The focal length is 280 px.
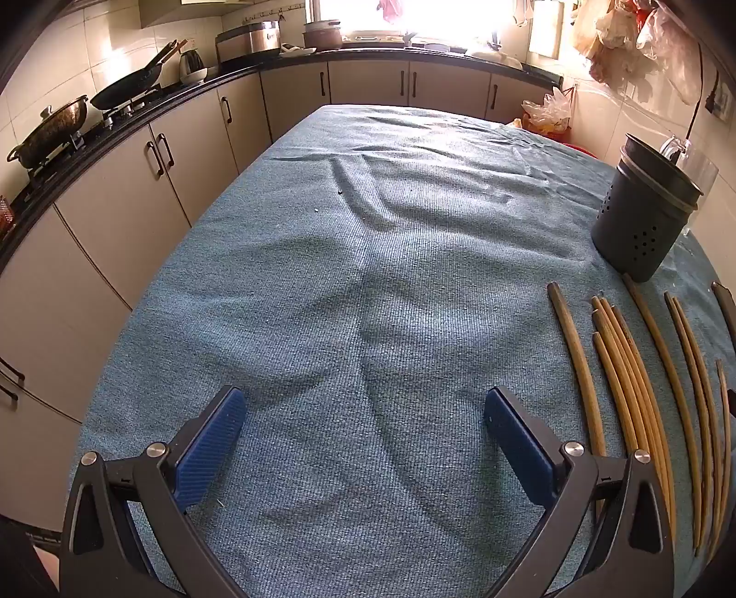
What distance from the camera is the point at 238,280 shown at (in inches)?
5.90

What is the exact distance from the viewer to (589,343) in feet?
0.408

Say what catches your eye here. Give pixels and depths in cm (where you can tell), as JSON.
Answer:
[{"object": "dark perforated utensil holder", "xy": [644, 211]}, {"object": "cloth", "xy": [350, 276], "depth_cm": 15.1}]

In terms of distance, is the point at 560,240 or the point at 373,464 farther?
the point at 560,240

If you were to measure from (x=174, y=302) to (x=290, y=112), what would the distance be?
144.7cm

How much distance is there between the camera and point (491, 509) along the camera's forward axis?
0.270 ft

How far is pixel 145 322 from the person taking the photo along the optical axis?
5.11 inches

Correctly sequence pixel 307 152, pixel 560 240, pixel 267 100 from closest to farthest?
1. pixel 560 240
2. pixel 307 152
3. pixel 267 100

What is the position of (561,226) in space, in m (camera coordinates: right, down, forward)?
(0.163, -0.067, 0.188)

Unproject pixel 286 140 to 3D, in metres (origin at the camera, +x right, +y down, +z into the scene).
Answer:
(-0.091, -0.191, 0.276)

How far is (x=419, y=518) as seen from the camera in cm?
8.3

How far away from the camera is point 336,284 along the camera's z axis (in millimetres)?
147

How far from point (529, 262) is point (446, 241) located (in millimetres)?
57

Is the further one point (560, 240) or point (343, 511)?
point (560, 240)

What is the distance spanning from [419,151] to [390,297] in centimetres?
19.2

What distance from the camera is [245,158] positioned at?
112.6 cm

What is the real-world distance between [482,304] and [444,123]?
1.013ft

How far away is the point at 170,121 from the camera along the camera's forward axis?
2.003 feet
